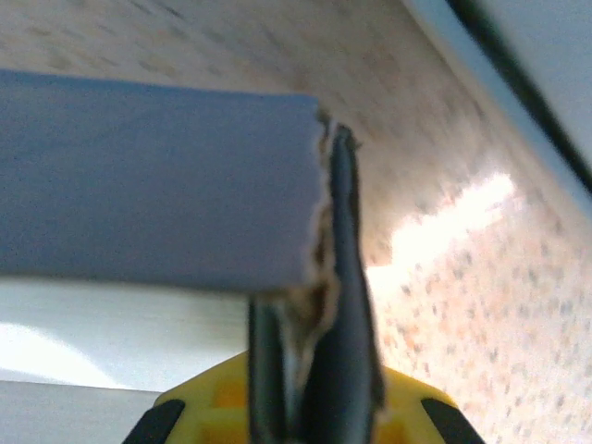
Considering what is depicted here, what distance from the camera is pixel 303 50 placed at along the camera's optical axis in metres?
0.078

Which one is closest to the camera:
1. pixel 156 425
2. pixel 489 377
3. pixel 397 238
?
pixel 156 425

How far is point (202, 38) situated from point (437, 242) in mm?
76

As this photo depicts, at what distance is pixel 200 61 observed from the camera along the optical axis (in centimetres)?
8.2

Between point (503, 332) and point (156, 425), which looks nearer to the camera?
point (156, 425)

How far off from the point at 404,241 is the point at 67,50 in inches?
3.79

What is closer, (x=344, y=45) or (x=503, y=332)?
(x=344, y=45)

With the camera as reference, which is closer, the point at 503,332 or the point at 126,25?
the point at 126,25

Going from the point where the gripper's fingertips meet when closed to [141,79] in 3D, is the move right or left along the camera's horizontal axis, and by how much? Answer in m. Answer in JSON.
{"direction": "left", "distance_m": 0.039}

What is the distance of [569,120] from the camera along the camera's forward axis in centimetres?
7.7

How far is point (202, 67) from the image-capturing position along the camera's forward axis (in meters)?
0.083

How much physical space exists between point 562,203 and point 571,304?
0.107 ft

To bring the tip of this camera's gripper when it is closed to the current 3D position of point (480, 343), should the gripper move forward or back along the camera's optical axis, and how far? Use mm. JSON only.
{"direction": "forward", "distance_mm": 18}

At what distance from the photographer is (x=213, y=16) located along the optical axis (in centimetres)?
7.8

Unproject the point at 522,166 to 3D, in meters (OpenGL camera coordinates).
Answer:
(0.052, 0.014, -0.084)

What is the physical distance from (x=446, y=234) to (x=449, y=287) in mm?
18

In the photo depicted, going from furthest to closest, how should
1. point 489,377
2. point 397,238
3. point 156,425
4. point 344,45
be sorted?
point 489,377, point 397,238, point 344,45, point 156,425

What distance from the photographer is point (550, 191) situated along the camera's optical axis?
0.281ft

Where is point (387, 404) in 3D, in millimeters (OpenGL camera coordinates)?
(15, -31, -62)

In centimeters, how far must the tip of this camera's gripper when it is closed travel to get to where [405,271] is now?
3.7

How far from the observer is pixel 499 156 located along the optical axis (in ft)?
0.273

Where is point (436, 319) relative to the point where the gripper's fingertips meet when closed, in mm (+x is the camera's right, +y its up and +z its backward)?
(40, 6, -16)

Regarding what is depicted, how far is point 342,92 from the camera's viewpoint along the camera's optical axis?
0.267ft

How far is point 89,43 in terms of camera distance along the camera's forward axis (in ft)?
0.276

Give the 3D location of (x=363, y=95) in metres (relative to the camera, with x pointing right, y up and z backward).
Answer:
(0.015, 0.029, -0.081)

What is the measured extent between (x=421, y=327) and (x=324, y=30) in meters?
0.087
